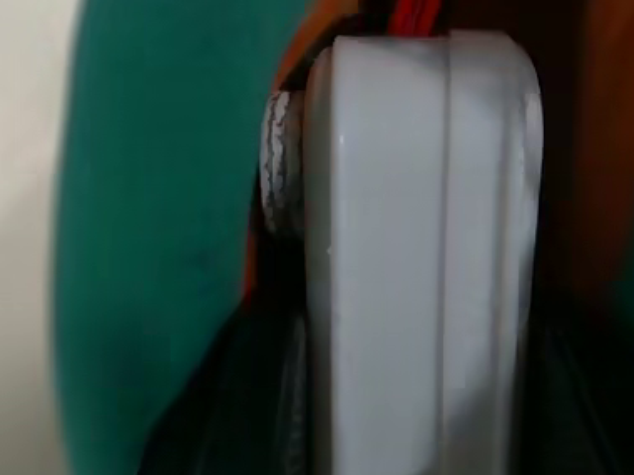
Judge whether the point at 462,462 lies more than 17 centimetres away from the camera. no
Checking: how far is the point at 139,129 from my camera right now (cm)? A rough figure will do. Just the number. 8
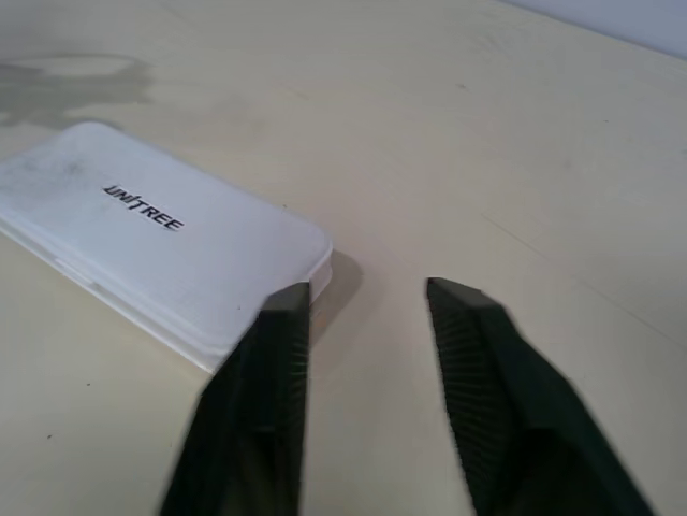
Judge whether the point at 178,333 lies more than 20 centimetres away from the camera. no
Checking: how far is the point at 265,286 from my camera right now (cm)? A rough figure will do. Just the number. 18
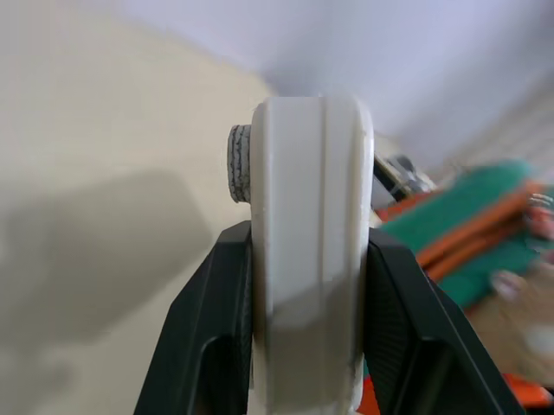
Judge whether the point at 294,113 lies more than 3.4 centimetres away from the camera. yes
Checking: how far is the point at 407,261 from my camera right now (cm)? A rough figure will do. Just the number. 7
